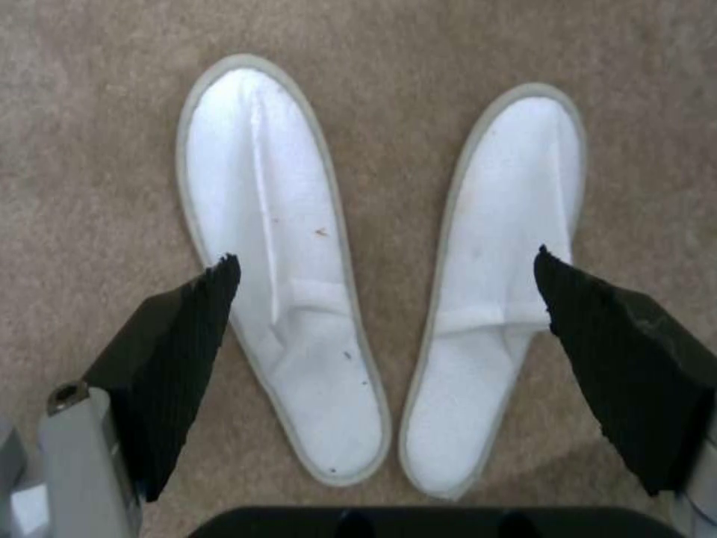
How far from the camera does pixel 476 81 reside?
0.281 meters

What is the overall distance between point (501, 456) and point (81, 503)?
0.356 meters

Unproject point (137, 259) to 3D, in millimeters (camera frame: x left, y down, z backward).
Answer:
(170, -5, -277)

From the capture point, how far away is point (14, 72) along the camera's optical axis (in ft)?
0.811

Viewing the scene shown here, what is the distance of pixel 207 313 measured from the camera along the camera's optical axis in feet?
0.332

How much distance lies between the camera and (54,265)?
27.1 centimetres

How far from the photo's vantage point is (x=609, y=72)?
291 millimetres

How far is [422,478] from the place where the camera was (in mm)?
314

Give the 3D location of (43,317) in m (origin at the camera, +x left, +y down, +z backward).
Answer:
(0.242, 0.029, -0.276)

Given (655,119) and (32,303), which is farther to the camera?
(655,119)

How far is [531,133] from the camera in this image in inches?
10.35

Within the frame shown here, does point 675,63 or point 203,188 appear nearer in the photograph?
point 203,188

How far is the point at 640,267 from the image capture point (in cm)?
32.4

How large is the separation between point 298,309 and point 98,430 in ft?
0.675

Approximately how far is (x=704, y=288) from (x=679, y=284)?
2.7 centimetres

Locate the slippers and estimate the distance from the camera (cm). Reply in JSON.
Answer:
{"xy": [280, 262], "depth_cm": 23.7}

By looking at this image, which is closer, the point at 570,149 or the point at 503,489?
the point at 570,149

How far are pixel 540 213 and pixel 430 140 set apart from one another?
0.299 ft
